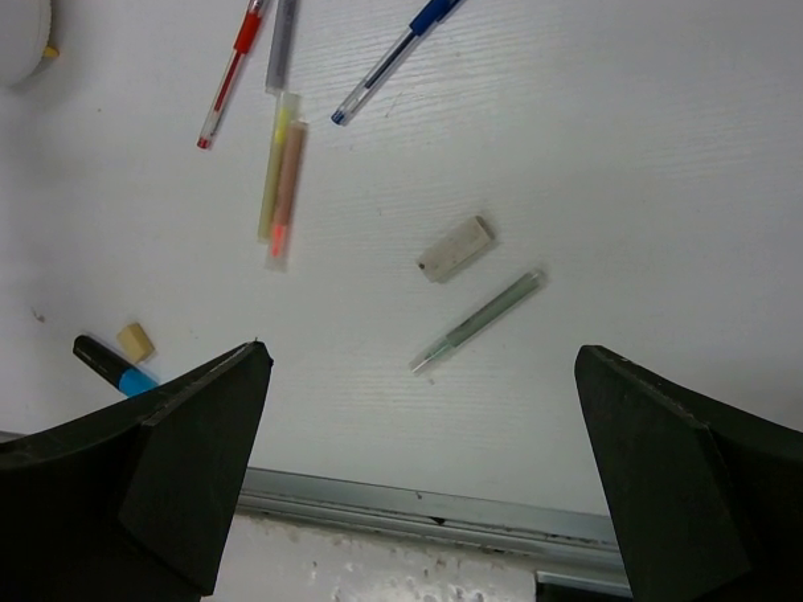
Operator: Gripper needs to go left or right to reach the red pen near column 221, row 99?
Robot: left
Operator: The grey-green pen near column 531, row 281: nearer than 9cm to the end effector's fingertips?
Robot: no
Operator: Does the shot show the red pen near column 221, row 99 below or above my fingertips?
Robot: above
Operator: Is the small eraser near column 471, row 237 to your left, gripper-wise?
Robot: no
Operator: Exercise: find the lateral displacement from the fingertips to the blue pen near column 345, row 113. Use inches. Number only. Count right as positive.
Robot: -2.1
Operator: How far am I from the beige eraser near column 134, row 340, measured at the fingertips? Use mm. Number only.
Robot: 429
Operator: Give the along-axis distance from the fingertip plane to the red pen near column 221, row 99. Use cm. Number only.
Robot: 29.5
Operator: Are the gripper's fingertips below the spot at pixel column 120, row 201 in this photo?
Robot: yes
